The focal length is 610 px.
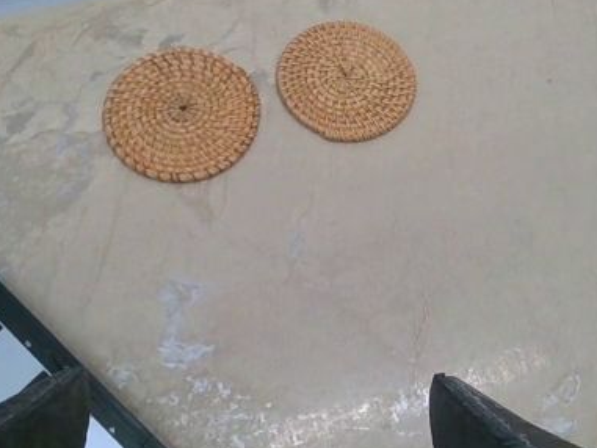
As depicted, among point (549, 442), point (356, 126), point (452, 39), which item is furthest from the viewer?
point (452, 39)

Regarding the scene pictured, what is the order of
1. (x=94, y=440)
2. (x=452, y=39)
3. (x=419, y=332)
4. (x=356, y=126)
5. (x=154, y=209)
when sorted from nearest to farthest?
(x=94, y=440)
(x=419, y=332)
(x=154, y=209)
(x=356, y=126)
(x=452, y=39)

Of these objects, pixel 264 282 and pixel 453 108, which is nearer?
pixel 264 282

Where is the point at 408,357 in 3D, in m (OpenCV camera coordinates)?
(0.067, 0.082, 0.369)

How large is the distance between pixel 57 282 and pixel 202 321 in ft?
0.312

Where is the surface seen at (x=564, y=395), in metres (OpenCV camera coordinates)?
(0.162, 0.104, 0.363)

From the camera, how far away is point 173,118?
42.6cm

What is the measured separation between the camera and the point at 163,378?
35.6cm

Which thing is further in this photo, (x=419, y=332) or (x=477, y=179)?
(x=477, y=179)

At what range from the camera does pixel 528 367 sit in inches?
14.56

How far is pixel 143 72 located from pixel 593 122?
0.322m

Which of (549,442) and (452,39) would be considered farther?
(452,39)

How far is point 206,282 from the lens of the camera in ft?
1.255

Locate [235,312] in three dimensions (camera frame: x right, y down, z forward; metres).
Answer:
(-0.039, 0.055, 0.375)

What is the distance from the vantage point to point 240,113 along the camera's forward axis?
0.430 meters

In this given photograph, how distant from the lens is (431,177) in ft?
1.384

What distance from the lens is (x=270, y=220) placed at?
1.321 feet

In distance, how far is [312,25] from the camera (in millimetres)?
468

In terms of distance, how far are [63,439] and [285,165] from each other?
12.24 inches

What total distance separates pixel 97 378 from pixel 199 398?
62 mm

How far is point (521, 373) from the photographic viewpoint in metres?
0.368

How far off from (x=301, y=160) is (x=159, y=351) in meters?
0.159

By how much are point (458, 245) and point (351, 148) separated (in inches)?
3.87
